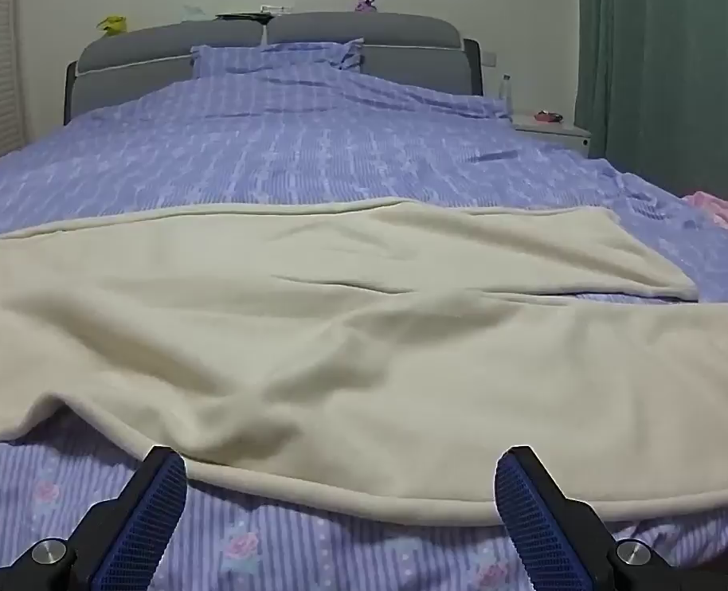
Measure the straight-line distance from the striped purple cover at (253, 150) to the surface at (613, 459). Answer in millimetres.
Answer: About 856 millimeters.
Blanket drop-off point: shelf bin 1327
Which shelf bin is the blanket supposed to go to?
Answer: The blanket should go to shelf bin 1327.
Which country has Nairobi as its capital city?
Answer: Kenya
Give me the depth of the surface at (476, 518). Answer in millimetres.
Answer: About 269 millimeters.
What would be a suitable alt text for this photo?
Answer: Two gripper fingers in front of a bed with a cream blanket spread across it.
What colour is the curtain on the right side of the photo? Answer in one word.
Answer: Green
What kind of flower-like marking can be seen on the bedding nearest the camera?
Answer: It has small pink flowers printed on it.
